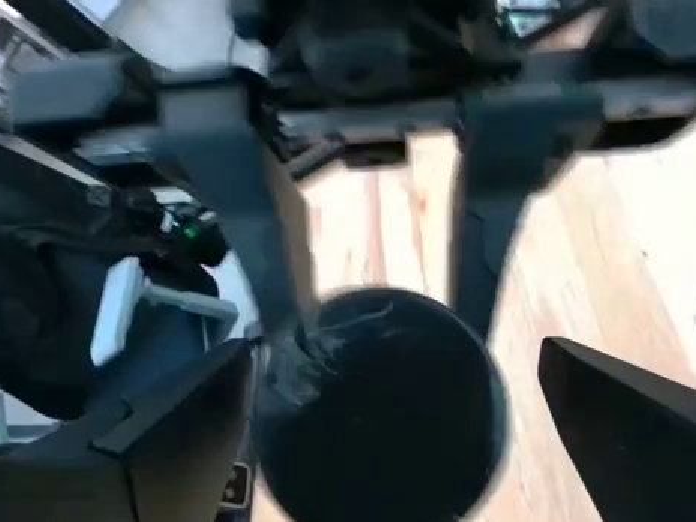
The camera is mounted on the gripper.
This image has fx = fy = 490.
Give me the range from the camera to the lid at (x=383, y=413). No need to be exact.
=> 8 cm.
